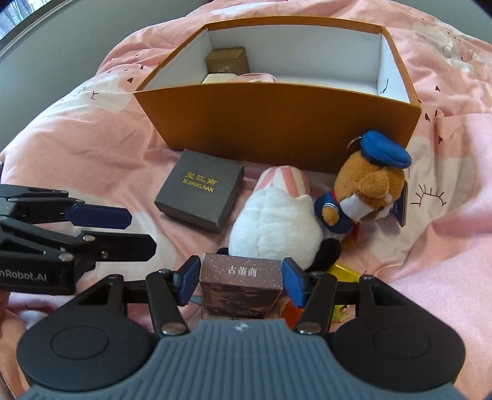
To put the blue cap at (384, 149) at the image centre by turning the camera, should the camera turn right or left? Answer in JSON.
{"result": "right"}
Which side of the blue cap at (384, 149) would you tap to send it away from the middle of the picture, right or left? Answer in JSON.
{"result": "left"}
